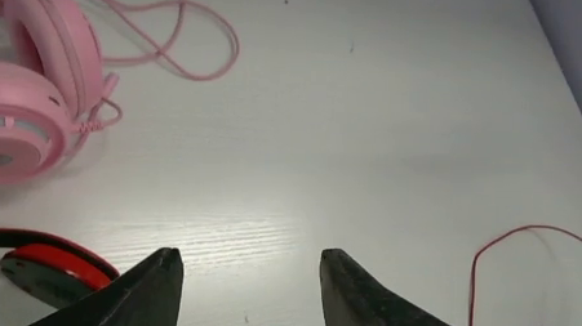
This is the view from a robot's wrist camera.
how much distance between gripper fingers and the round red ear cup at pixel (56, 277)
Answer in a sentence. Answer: The separation between the fingertips and the round red ear cup at pixel (56, 277) measures 9.0 inches.
